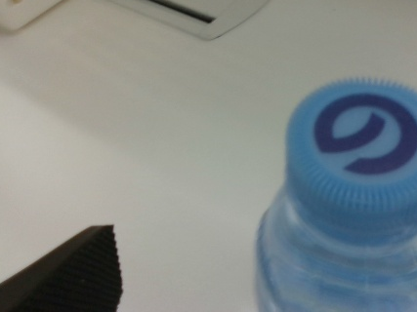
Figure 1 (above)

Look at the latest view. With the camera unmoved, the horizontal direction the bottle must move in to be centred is left.
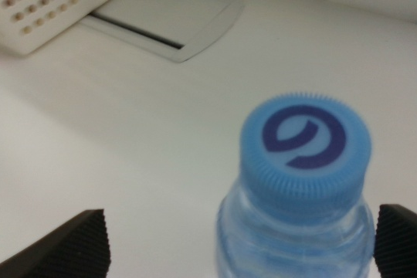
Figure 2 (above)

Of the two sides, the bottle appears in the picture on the right.
